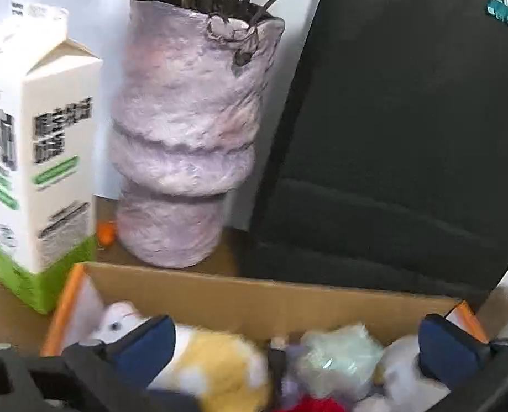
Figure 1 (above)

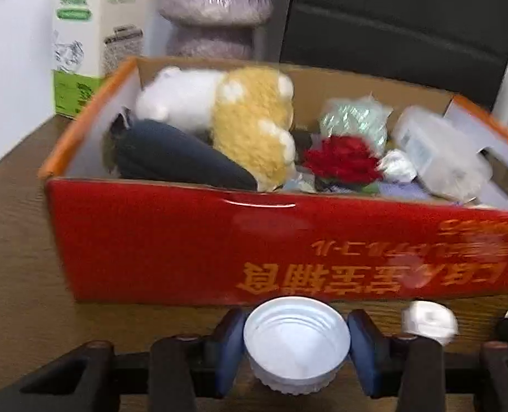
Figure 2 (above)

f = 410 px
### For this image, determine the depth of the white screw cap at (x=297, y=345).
12.9 centimeters from the camera.

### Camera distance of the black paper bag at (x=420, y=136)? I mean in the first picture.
Around 30.2 centimeters.

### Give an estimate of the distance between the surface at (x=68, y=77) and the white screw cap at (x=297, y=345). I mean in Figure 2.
Looks like 34.8 centimeters.

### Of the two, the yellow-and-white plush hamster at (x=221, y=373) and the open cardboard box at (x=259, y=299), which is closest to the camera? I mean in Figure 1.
The yellow-and-white plush hamster, it seems.

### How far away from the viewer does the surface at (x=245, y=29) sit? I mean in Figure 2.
It's 41.9 centimeters away.

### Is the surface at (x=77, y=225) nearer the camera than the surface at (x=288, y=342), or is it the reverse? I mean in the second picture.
The surface at (x=288, y=342), I think.

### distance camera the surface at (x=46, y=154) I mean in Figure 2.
Depth: 32.3 centimeters.

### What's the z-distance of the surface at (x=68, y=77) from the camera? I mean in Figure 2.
The depth is 36.1 centimeters.

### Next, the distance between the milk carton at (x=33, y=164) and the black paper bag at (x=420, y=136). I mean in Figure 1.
The distance is about 27.9 centimeters.

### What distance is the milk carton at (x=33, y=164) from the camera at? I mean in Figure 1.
Looks like 23.4 centimeters.

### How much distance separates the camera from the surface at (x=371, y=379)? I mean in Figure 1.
Estimated at 28.0 centimeters.

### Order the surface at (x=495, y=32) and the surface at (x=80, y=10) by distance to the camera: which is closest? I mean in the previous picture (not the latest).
It looks like the surface at (x=495, y=32) is nearer.

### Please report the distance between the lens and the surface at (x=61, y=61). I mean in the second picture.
About 35.7 centimeters.

